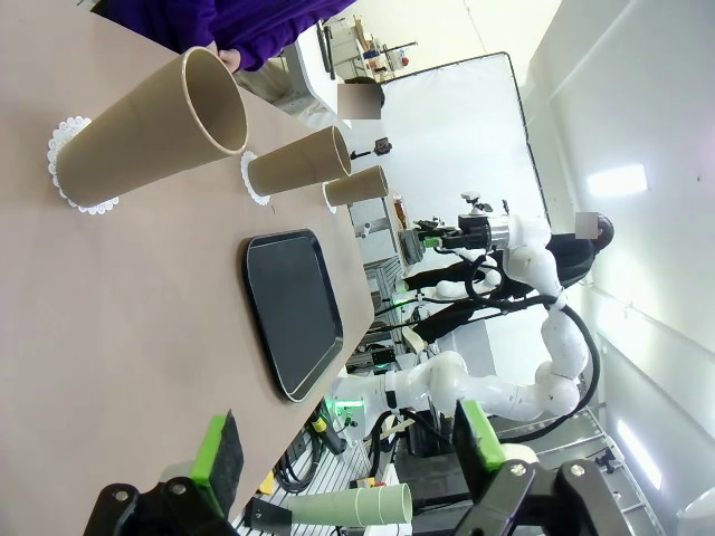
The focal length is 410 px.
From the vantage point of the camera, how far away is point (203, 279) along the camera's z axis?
462 mm

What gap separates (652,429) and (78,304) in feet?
11.720

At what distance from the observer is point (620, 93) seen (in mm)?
2356

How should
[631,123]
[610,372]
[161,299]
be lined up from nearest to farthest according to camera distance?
[161,299]
[631,123]
[610,372]

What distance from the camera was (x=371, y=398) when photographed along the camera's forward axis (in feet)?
3.533

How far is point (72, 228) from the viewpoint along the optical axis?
278mm

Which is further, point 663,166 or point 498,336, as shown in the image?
point 498,336

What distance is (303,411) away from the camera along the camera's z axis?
631mm

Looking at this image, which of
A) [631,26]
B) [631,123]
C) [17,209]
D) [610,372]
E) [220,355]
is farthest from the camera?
[610,372]

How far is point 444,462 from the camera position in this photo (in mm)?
3444

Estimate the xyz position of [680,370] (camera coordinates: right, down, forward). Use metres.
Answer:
(2.279, 0.645, 2.077)

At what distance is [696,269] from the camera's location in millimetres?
1871

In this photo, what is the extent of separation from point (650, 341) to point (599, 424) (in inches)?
53.01

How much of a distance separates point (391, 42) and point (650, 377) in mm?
3926

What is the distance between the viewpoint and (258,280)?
0.587 metres

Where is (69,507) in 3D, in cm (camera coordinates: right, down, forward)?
(-20.2, 16.6, 20.6)

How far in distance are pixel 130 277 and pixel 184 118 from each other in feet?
0.600

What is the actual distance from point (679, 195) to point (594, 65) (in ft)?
4.576

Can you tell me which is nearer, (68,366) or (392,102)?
(68,366)

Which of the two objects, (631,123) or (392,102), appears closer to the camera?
(631,123)

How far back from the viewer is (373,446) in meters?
1.263

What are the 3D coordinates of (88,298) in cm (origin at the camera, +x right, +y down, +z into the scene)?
(-21.6, 1.8, 28.6)

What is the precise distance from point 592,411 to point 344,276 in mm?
3736
